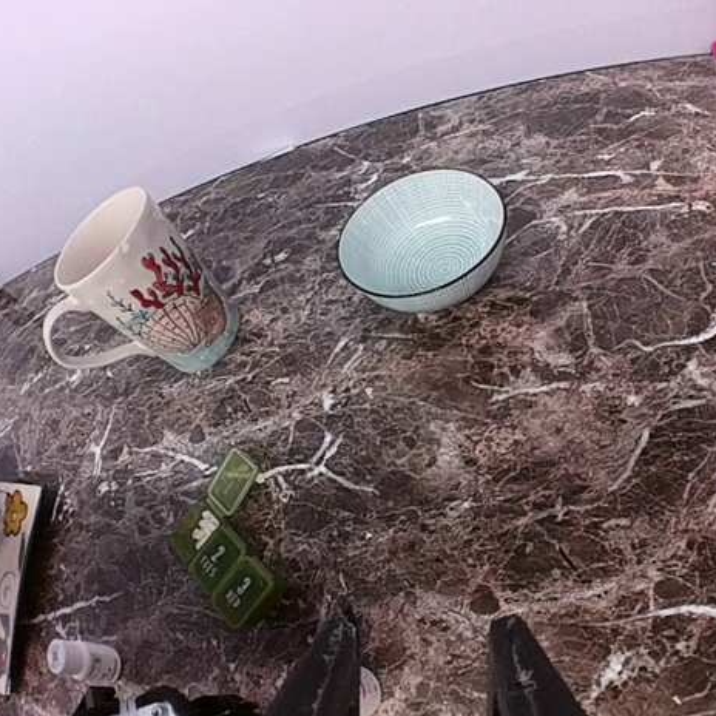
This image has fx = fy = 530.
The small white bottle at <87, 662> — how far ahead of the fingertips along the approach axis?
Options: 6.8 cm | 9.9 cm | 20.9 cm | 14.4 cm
9.9 cm

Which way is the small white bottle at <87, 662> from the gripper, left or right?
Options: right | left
left

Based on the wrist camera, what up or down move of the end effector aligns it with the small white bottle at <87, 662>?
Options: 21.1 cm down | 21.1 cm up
21.1 cm down

